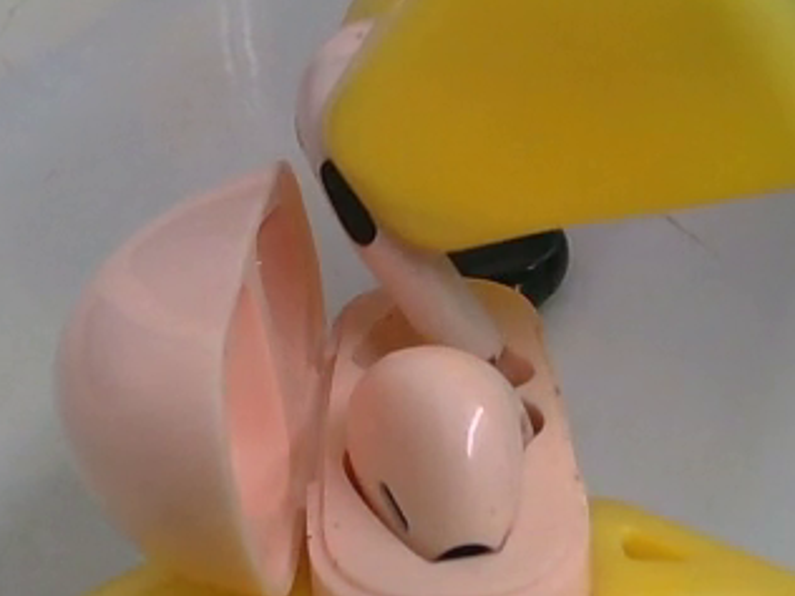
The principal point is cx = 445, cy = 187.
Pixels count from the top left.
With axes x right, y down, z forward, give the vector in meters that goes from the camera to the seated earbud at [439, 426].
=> (0.000, 0.016, 0.067)
